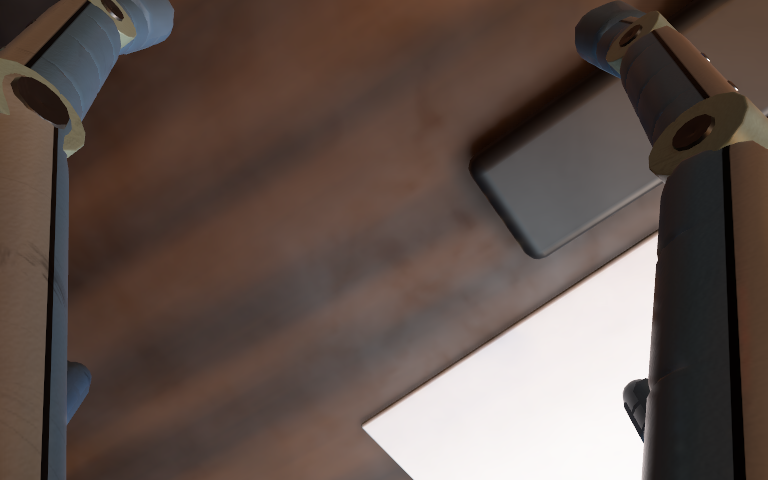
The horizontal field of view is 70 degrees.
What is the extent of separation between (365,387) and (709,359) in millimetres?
211

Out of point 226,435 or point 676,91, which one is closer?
point 676,91

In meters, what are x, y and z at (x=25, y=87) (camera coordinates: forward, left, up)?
(0.066, 0.044, 0.019)

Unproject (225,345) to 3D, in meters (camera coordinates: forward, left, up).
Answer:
(0.240, 0.070, -0.046)

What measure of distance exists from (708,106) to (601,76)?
127 mm

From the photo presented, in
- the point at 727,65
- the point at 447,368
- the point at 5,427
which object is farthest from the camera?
the point at 447,368

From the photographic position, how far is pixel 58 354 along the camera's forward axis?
0.165ft

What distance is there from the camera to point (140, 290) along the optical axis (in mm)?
230

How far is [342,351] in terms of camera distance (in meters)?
0.241

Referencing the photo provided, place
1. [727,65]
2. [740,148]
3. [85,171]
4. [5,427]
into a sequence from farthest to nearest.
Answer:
[85,171] → [727,65] → [740,148] → [5,427]

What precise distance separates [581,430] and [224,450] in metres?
0.169

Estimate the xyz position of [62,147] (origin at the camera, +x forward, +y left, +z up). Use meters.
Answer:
(0.068, 0.040, 0.012)

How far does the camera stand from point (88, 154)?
0.686 ft

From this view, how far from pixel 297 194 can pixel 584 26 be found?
0.398 feet

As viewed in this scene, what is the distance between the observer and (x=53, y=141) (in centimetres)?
6.6

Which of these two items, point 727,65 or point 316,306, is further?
point 316,306

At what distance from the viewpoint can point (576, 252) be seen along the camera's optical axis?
22.5cm

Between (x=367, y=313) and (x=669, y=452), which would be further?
(x=367, y=313)

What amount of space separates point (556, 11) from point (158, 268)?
18.4 centimetres

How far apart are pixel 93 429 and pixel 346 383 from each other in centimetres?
12.2

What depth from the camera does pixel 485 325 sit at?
23.7cm

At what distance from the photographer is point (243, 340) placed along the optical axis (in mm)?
239

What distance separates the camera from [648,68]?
0.093 metres
